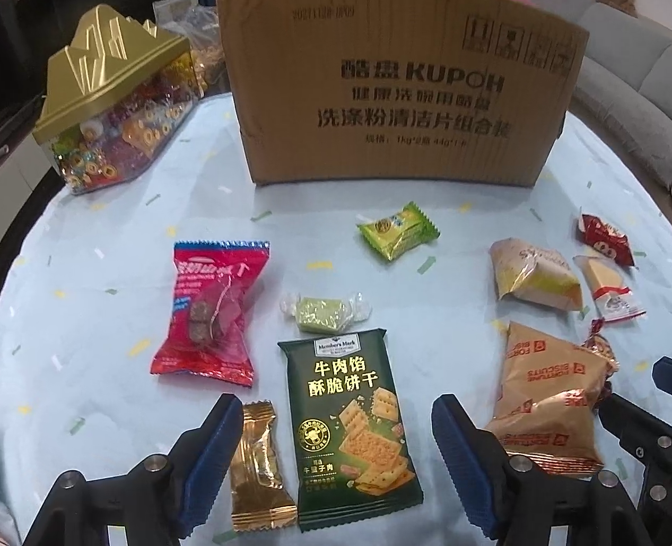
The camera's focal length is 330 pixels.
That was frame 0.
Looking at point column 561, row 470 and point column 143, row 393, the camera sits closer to point column 561, row 470.
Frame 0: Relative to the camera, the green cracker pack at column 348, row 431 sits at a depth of 123 millimeters.
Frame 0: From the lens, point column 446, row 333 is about 159 millimeters away.
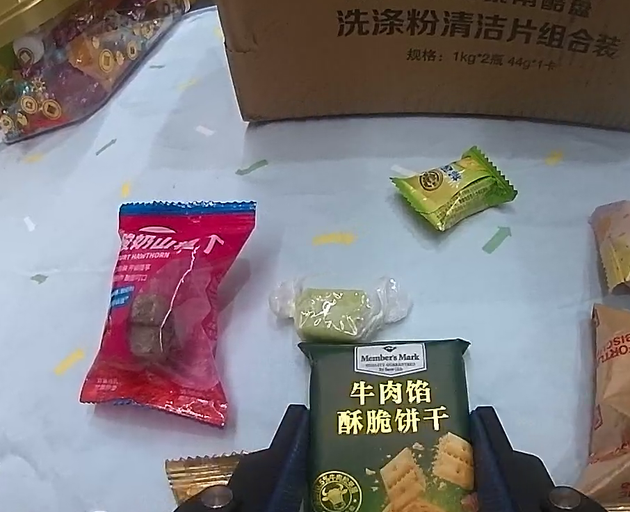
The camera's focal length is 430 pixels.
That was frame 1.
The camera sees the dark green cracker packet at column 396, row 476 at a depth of 98 millimeters.
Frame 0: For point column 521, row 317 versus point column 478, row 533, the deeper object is point column 521, row 317.
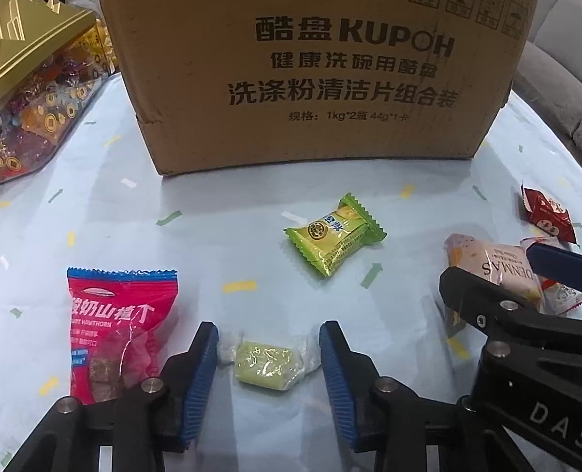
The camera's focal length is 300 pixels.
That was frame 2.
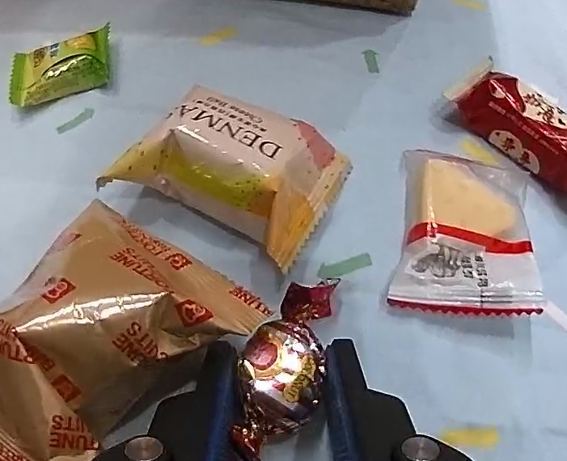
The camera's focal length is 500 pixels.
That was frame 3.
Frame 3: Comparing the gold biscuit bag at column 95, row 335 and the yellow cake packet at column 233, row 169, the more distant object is the yellow cake packet.
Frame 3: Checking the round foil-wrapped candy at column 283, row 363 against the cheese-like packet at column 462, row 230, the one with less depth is the round foil-wrapped candy.
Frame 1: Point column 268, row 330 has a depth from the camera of 143 millimeters.
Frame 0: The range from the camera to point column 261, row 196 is 230 millimeters.
